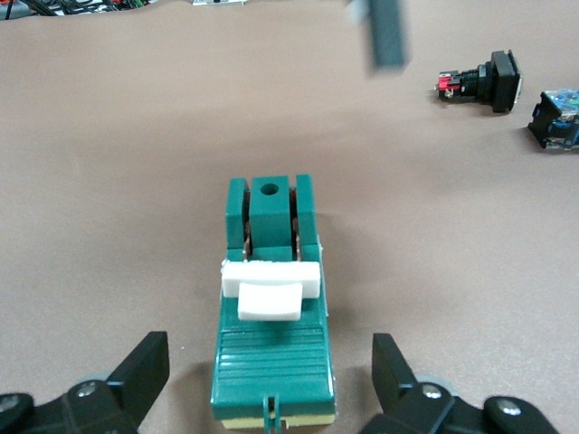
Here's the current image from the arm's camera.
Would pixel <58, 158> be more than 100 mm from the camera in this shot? yep
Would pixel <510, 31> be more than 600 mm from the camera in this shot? nope
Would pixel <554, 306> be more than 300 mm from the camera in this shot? nope
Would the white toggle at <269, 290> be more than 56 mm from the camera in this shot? yep
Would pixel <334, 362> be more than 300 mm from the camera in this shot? nope
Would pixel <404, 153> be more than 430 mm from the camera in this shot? nope
